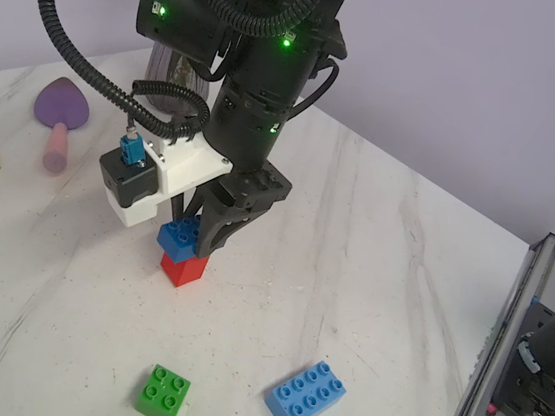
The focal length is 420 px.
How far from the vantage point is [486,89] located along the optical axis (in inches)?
29.40

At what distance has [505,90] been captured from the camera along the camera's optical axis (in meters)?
0.734

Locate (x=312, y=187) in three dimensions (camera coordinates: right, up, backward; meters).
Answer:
(0.047, 0.026, -0.633)

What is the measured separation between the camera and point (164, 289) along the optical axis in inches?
15.83

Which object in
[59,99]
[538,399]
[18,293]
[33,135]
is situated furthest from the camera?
[59,99]

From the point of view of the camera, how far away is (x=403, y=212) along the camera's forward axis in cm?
66.4

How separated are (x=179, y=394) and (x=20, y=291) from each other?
17.1cm

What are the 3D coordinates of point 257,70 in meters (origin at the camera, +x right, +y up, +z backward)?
(-0.016, 0.089, -0.299)

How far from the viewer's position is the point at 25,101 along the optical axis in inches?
21.40

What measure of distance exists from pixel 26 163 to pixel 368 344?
1.414 feet

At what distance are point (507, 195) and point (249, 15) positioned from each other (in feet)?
2.164

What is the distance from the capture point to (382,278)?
1.757 feet

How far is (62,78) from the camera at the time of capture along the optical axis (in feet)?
1.914

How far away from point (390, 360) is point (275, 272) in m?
0.145

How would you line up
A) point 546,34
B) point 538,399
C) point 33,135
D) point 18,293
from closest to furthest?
point 18,293 < point 538,399 < point 33,135 < point 546,34

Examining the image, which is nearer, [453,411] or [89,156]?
[453,411]

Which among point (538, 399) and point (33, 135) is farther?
point (33, 135)

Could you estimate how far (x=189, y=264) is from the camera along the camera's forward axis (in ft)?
1.307

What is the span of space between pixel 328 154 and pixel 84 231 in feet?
1.412

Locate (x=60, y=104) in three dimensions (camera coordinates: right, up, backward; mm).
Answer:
(-301, 134, -546)

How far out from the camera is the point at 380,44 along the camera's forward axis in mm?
807

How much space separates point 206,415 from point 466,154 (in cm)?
64.9

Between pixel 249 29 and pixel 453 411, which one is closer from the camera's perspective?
pixel 249 29
